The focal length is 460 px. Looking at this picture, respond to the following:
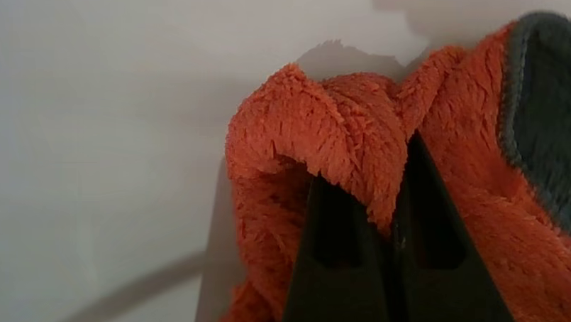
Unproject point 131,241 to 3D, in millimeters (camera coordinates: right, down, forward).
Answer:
(-44, 23, 141)

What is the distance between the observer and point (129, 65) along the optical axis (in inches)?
5.33

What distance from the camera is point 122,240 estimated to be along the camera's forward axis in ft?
0.462

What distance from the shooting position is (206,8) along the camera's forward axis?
144 millimetres

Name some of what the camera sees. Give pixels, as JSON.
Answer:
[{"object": "towel", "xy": [328, 122]}]

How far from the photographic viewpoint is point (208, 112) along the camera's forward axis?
0.475 ft

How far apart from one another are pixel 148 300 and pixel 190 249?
0.019 meters

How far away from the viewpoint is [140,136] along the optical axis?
0.137 meters

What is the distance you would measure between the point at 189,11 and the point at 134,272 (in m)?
0.079

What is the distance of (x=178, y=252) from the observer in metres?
0.143

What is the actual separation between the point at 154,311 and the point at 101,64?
7.3 centimetres

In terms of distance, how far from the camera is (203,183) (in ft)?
0.473

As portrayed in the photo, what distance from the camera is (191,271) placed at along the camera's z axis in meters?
0.144

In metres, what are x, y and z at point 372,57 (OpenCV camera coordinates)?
(0.030, -0.035, 0.156)
